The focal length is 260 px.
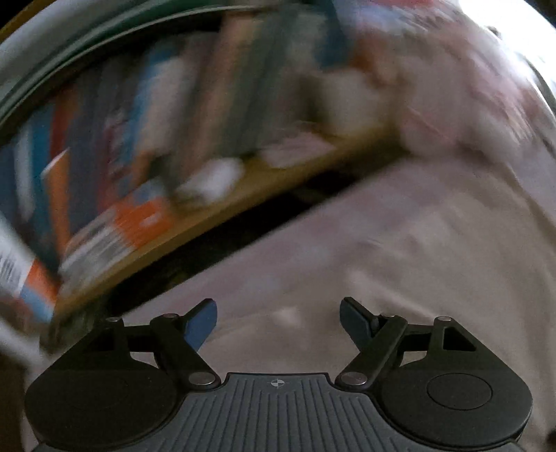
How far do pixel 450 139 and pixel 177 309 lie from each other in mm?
343

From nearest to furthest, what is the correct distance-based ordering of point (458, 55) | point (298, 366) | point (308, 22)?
1. point (298, 366)
2. point (458, 55)
3. point (308, 22)

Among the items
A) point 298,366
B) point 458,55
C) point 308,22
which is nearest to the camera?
point 298,366

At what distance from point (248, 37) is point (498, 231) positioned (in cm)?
30.8

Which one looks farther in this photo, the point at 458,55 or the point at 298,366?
the point at 458,55

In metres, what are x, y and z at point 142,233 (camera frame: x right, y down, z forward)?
(-0.135, -0.006, 0.235)

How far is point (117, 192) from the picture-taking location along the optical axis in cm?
24.6

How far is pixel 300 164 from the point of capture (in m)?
0.252

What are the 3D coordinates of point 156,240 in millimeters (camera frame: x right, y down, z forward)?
(-120, 0, 237)

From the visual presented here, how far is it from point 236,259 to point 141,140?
0.535 ft

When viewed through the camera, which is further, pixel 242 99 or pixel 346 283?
pixel 242 99

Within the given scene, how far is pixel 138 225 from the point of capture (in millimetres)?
230

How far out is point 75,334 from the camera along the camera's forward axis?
23.6cm

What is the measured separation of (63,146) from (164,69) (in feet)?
0.438

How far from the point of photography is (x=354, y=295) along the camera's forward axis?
0.582 feet

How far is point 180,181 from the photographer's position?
0.245 metres

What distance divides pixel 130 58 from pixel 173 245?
195 mm

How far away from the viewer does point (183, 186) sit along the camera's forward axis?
0.783 feet

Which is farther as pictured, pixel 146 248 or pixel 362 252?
pixel 146 248

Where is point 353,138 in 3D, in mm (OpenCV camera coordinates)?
(81, -109, 259)

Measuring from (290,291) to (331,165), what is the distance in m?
0.142

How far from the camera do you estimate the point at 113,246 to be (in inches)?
8.92

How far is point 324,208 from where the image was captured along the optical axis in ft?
0.813
